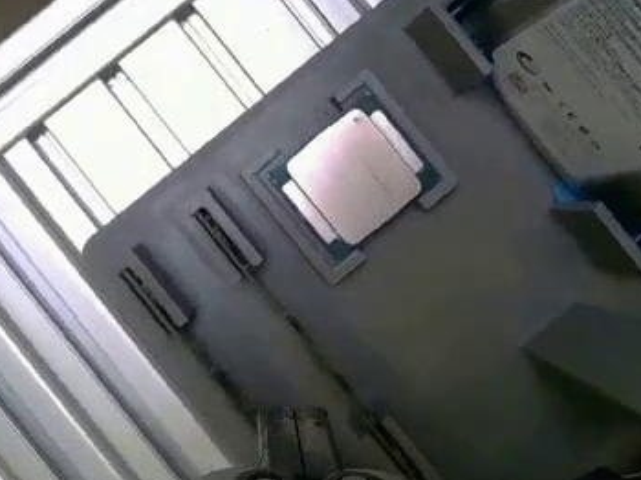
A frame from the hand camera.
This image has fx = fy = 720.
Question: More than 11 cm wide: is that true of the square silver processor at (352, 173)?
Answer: No.

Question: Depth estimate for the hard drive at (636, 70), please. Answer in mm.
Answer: It's roughly 197 mm from the lens.

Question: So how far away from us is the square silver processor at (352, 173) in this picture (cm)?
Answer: The depth is 27.7 cm.

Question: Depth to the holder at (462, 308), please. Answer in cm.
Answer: I'd say 29.0 cm.

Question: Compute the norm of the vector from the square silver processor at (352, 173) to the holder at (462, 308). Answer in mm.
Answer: The distance is about 72 mm.

